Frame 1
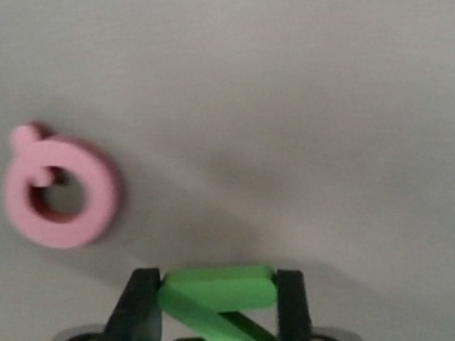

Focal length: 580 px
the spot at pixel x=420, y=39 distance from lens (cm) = 15.7
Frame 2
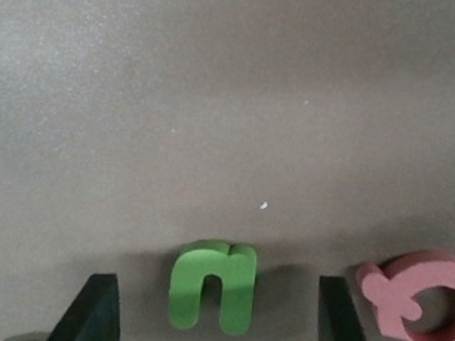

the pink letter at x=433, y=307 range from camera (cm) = 16.7
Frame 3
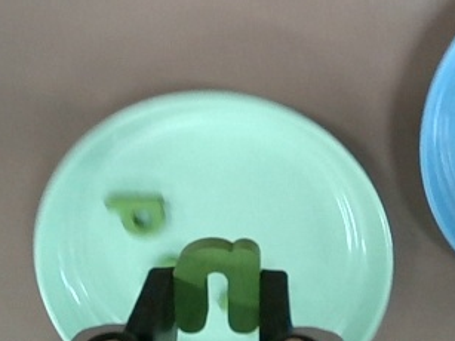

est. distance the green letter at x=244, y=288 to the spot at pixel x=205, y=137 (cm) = 17.7
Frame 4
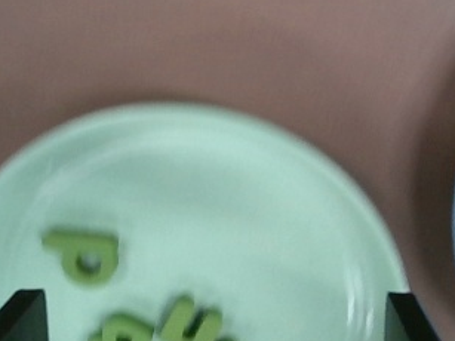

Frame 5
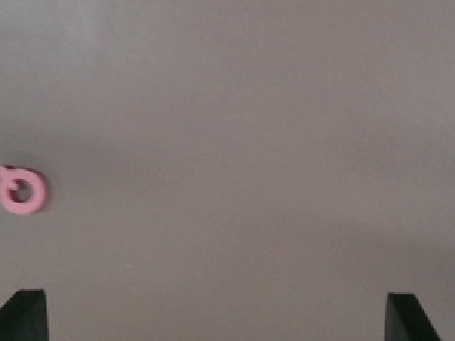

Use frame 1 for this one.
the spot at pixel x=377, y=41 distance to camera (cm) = 15.8
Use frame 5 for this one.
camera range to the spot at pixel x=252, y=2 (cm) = 38.5
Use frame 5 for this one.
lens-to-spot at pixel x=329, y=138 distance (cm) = 39.5
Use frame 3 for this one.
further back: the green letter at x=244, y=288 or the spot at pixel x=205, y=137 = spot at pixel x=205, y=137
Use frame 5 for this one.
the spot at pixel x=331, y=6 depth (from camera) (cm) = 38.0
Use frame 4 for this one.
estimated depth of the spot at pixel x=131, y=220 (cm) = 26.2
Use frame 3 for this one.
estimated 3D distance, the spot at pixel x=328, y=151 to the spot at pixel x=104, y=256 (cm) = 14.8
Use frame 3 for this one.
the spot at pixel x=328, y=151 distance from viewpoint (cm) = 30.0
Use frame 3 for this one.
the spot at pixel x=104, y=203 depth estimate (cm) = 34.0
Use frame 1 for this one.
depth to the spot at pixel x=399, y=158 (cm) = 16.7
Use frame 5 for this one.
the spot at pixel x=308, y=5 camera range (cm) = 38.2
